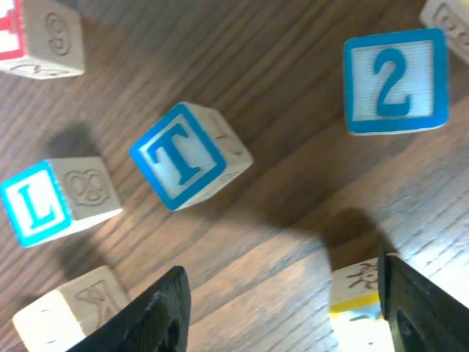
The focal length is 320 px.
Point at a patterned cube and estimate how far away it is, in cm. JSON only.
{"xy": [395, 62], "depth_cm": 9.6}
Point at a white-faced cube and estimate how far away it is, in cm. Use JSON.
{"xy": [25, 43], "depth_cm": 12.7}
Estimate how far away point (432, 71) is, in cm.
9.4
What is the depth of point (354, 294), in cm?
10.7
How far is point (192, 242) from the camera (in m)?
0.151
